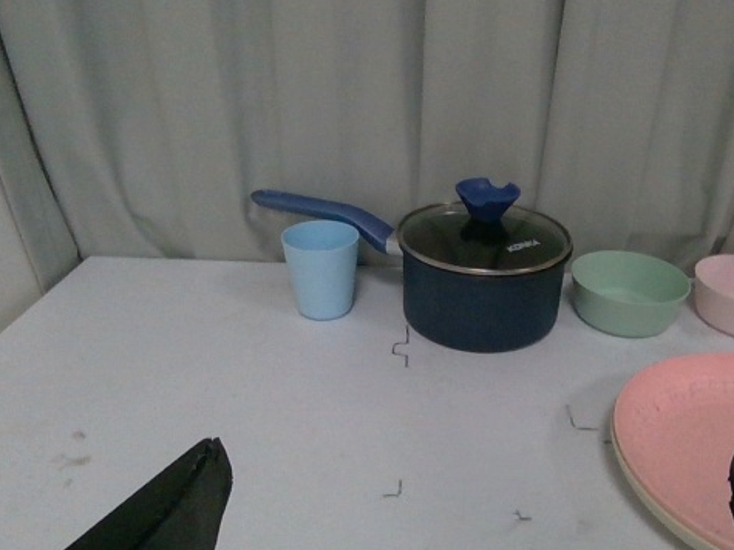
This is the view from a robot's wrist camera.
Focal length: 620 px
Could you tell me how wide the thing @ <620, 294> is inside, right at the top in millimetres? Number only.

113

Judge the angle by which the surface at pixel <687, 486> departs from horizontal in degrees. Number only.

6

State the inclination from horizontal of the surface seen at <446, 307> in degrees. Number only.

85

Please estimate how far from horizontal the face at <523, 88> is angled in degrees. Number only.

83

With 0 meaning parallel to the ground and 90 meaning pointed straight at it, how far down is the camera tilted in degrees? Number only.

27

